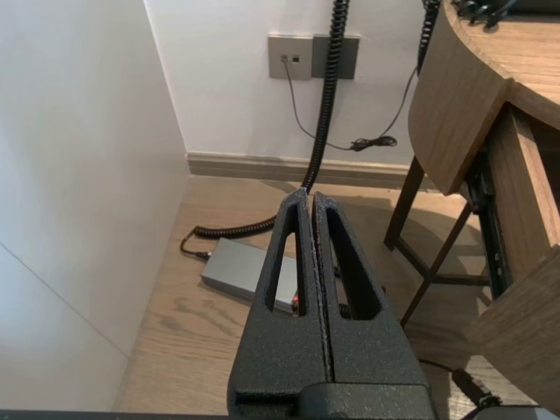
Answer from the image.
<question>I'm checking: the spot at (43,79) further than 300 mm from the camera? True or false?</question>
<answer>true</answer>
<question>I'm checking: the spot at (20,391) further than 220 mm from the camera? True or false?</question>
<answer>true</answer>
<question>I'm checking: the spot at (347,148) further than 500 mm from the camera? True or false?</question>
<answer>true</answer>
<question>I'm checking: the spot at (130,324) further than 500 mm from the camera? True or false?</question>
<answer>true</answer>
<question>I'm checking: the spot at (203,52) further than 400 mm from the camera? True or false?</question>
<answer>true</answer>
